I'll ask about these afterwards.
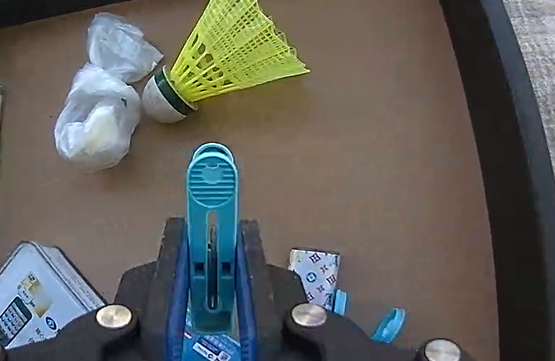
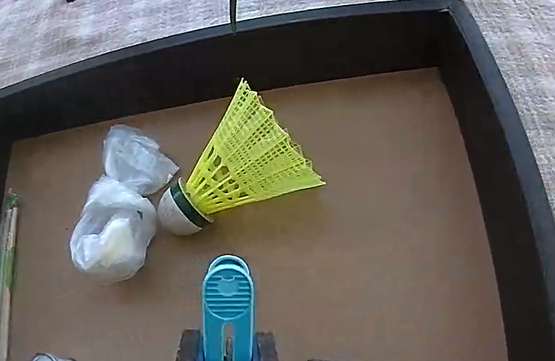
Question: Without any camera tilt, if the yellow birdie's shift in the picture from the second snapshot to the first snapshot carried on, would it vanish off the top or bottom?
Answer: top

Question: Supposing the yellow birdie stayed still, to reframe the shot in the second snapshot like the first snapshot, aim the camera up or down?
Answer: down

